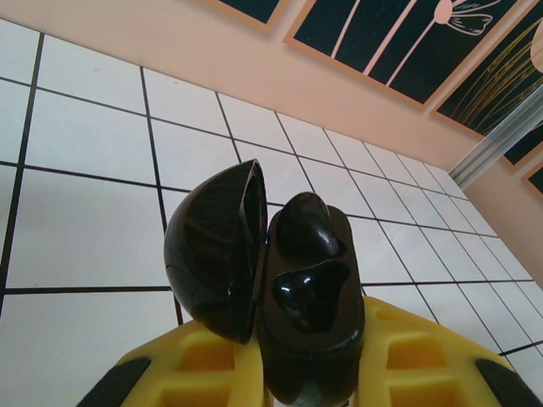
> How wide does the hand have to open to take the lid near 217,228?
Somewhere near 2 cm.
